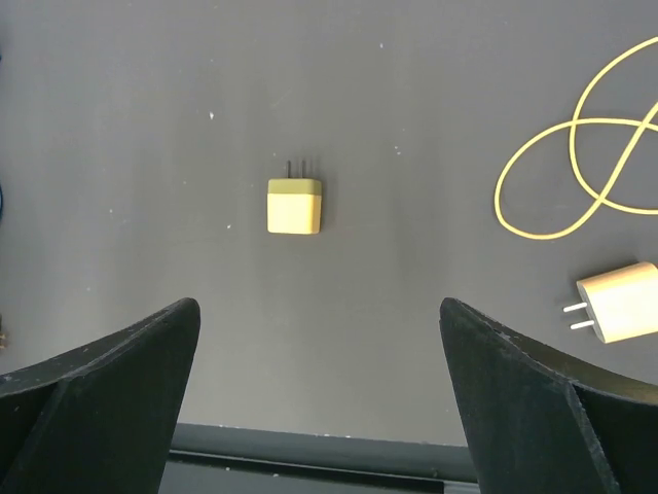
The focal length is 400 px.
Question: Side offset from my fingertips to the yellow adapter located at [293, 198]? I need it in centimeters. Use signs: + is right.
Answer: -2.4

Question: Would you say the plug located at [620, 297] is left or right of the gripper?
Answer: right

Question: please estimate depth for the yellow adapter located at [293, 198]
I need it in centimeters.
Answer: 32.7

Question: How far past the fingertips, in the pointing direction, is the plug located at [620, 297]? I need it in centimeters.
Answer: 6.0

